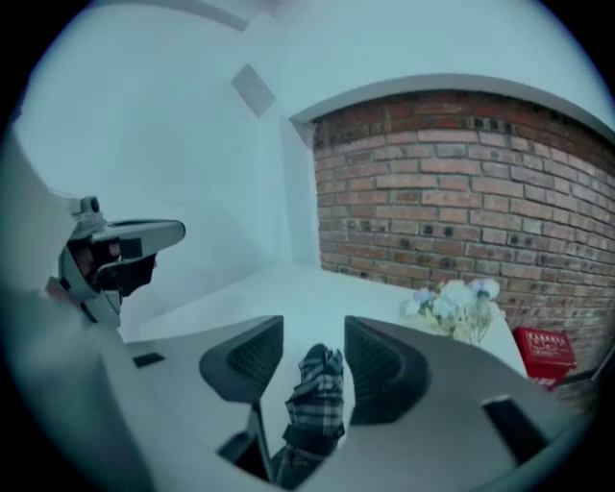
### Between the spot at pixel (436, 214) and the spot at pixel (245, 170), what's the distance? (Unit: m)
0.809m.

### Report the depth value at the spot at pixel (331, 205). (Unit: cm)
69.8cm.

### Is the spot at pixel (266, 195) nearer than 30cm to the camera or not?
No.

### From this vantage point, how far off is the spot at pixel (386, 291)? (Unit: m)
0.387m.

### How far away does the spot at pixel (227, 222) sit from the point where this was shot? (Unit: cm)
54.5cm.

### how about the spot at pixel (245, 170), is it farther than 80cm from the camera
No.

